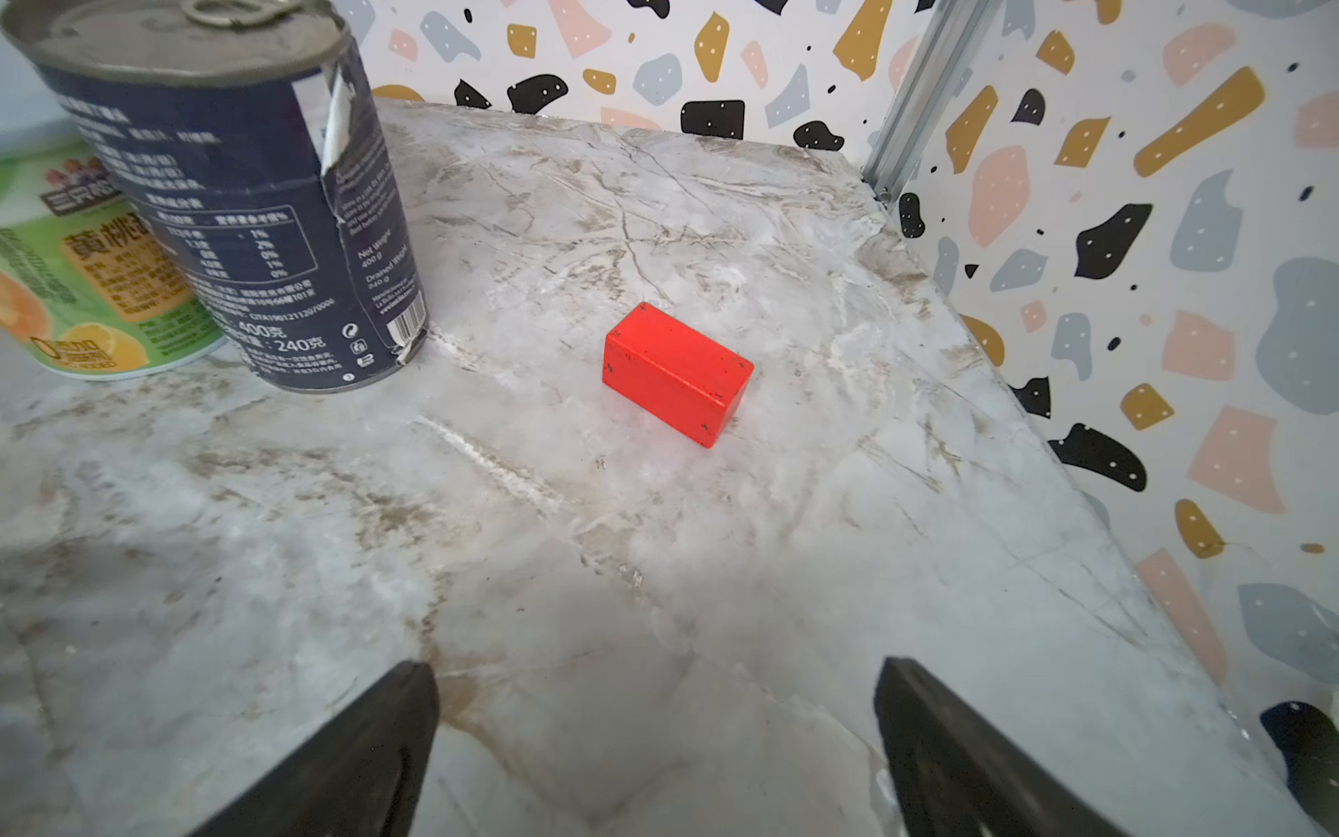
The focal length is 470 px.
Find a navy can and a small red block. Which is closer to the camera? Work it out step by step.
Navy can: at (220, 109), depth ≈ 11.8 cm
Small red block: at (667, 367), depth ≈ 19.0 cm
Compare the depths: 11.8 < 19.0
Answer: navy can
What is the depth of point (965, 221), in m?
0.377
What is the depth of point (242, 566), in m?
0.149
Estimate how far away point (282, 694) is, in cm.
13.2
